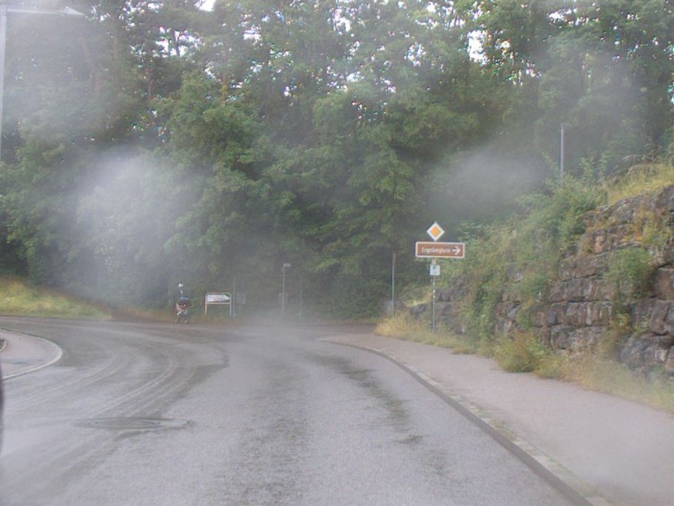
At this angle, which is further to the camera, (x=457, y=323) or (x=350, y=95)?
(x=350, y=95)

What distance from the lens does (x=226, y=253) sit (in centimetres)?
5808

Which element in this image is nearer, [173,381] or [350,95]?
[173,381]

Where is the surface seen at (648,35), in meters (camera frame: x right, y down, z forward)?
(12.83, -8.51, 49.92)

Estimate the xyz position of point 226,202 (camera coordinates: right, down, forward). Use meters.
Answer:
(-5.76, -2.48, 64.13)

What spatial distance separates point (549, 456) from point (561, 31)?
4263cm

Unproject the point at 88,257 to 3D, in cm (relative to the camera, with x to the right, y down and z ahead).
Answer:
(-1413, 28, 6997)

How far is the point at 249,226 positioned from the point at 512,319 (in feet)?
96.0

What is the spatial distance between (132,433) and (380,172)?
4213 cm

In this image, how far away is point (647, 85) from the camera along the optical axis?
52281mm

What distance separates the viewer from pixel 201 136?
61914 mm

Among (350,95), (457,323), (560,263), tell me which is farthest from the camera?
(350,95)

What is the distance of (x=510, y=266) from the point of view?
30949mm

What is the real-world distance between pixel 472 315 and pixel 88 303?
3960cm

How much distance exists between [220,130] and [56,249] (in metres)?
18.3

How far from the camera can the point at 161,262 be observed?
6135cm

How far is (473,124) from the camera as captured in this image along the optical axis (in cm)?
5449

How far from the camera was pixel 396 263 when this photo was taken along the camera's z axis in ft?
181

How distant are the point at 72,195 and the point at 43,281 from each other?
7.00 m

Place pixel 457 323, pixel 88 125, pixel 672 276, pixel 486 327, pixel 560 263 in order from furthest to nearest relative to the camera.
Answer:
pixel 88 125 → pixel 457 323 → pixel 486 327 → pixel 560 263 → pixel 672 276

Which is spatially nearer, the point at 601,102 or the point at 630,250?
the point at 630,250

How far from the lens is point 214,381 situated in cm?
2216

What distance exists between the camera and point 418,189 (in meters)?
55.9
